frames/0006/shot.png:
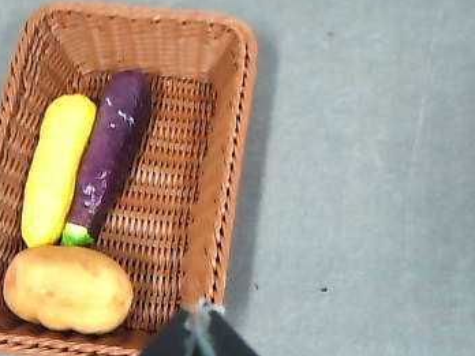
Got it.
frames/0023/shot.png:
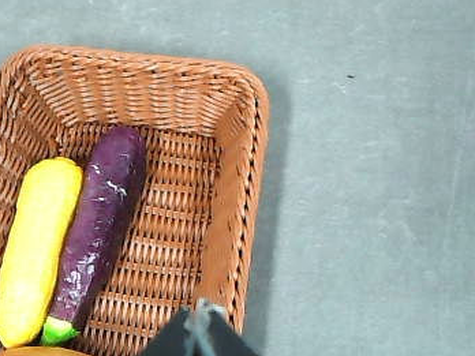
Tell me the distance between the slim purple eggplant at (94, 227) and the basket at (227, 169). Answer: It comes to 10.3 cm.
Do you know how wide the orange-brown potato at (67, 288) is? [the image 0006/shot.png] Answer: Looks like 5.9 cm.
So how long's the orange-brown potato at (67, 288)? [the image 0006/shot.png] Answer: That's around 9.2 cm.
